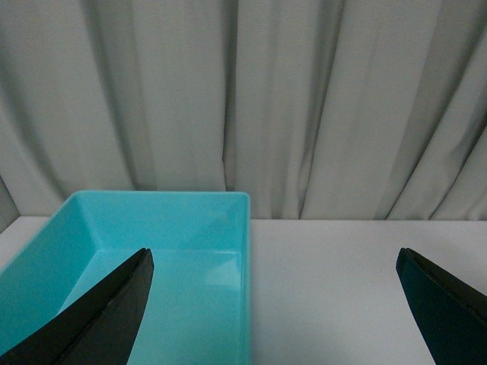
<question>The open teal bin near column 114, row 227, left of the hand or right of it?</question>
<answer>Left.</answer>
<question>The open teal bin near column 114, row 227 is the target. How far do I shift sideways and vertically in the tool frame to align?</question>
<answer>Move 0.196 m to the left and 0.203 m down.</answer>
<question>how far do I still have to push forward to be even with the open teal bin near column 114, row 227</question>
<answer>0.275 m more.</answer>
